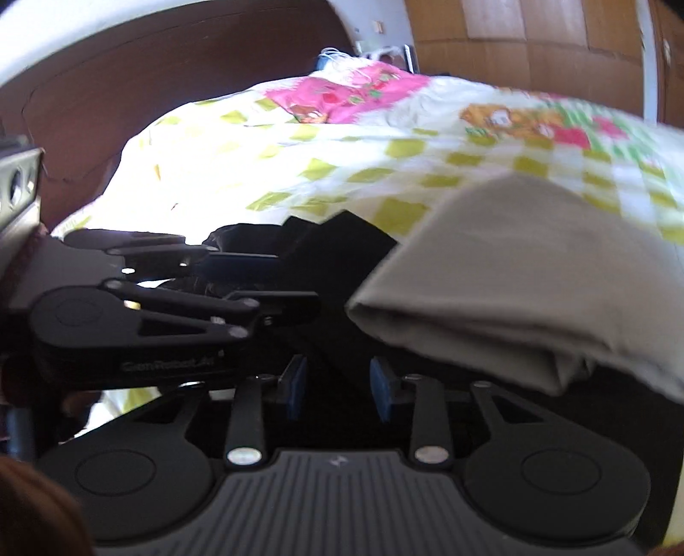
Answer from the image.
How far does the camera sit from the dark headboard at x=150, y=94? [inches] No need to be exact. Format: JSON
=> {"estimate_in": 27}
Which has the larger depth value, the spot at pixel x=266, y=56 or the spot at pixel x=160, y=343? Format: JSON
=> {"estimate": "spot at pixel x=266, y=56"}
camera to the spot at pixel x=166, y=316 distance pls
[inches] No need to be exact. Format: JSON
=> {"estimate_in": 4}
